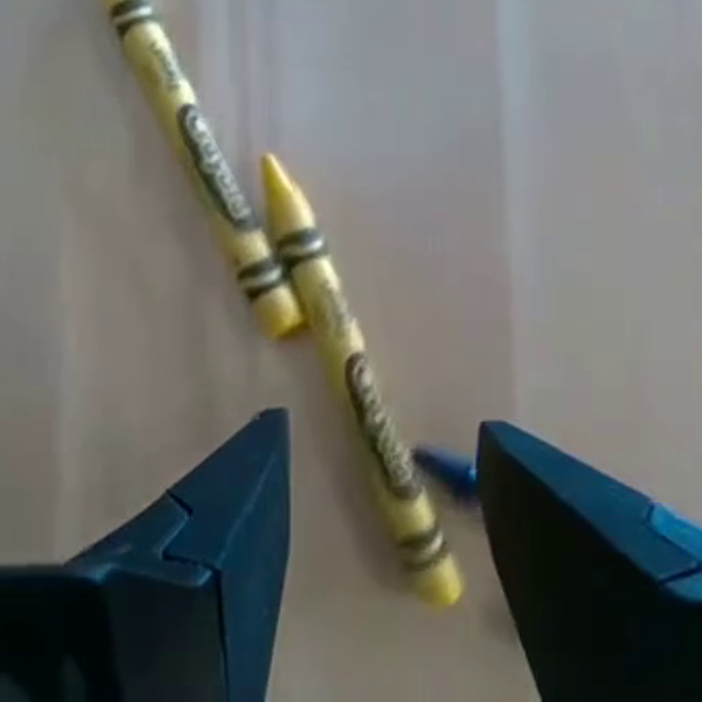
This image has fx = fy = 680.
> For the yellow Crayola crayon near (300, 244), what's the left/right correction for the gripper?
2 cm left.
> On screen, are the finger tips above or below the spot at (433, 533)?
Above.
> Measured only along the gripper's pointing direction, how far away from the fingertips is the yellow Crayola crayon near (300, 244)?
3 cm.
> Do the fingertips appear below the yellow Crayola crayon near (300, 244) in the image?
Yes.
